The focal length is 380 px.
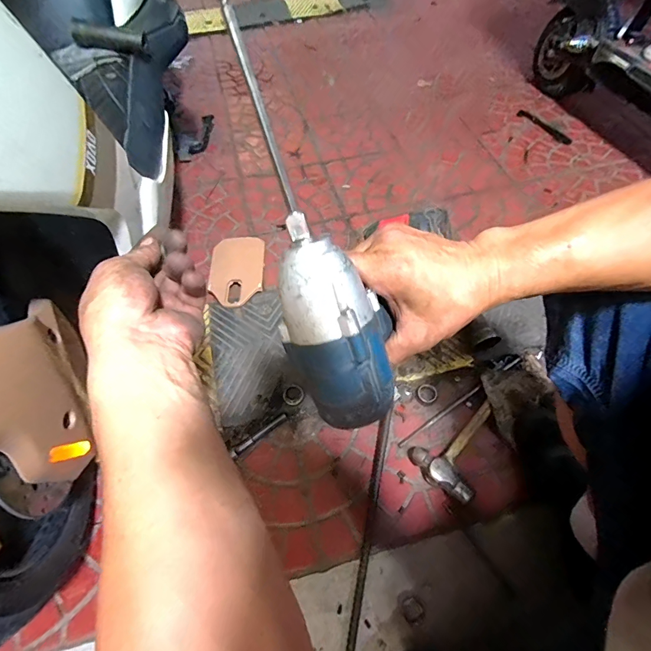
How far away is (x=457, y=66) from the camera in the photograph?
4.699 feet

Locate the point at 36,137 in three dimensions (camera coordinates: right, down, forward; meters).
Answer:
(-0.254, -0.166, 0.334)

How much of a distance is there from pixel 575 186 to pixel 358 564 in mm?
1093

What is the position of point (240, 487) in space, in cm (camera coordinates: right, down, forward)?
(-5.2, 10.1, 23.5)

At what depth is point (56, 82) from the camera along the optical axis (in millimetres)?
357

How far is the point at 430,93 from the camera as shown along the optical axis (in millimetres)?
1344

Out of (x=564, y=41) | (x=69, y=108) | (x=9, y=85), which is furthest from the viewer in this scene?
(x=564, y=41)

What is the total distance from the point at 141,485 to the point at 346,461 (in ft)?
1.660

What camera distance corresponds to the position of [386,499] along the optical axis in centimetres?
62.2

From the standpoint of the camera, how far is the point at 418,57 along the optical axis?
153.0 cm

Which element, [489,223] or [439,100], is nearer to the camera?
[489,223]

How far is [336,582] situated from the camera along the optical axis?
0.562 meters

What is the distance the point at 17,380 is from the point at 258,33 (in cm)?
179.4

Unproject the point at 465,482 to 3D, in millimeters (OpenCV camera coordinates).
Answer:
(231, 258, 625)

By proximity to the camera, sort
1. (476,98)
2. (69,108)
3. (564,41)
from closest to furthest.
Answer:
1. (69,108)
2. (564,41)
3. (476,98)

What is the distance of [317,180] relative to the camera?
3.520 ft

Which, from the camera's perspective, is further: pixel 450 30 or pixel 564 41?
pixel 450 30

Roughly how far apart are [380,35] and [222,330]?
1642 millimetres

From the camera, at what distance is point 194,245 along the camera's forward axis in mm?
964

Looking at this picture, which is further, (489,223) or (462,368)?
(489,223)

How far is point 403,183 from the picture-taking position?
1.082 m

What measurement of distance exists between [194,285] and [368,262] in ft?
0.458
